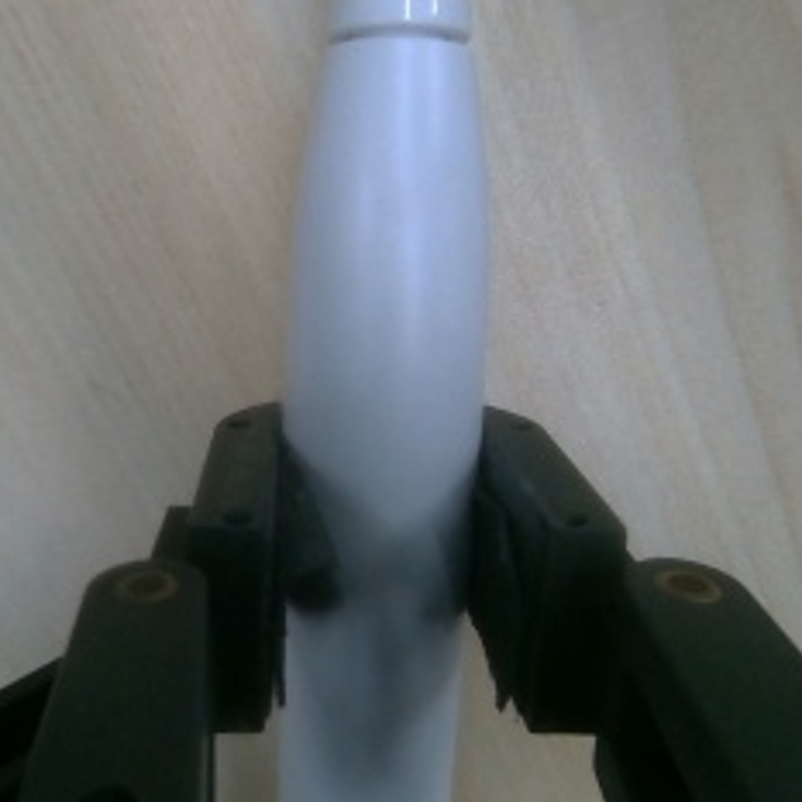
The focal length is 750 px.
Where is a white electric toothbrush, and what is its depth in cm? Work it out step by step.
Location: (387, 345)
Edges: (283, 408), (479, 418)
Apparent size = sqrt((479 - 283)^2 + (418 - 408)^2) = 196 px
Actual size: about 2.3 cm
Distance = focal length * actual size / apparent size = 750 * 2.3 / 196 = 8.8 cm
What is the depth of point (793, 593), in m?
0.13
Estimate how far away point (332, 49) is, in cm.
8.4
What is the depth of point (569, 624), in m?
0.07
